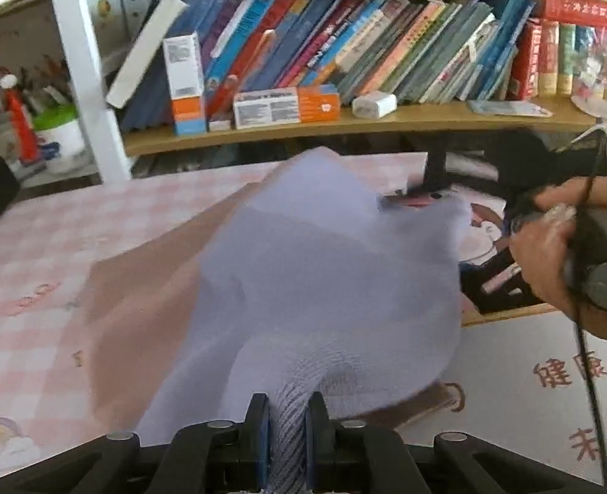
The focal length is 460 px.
* **distance from pixel (x=329, y=31) to the cartoon girl at (x=487, y=231) (inches):** 14.2
* **the cartoon girl at (x=487, y=231) observed depth (inches):** 17.6
* **pixel (x=219, y=122) z-depth (inches):** 24.5
* **measured distance pixel (x=239, y=131) to pixel (x=61, y=465) (inches):** 23.2
* **measured depth of pixel (x=214, y=448) (inches):** 3.5
* **camera-to-pixel (x=146, y=138) distance (inches):** 25.1
* **closest to lens, pixel (x=239, y=131) or pixel (x=541, y=354):** pixel (x=541, y=354)
* **pixel (x=329, y=31) or pixel (x=61, y=465) farther away:** pixel (x=329, y=31)
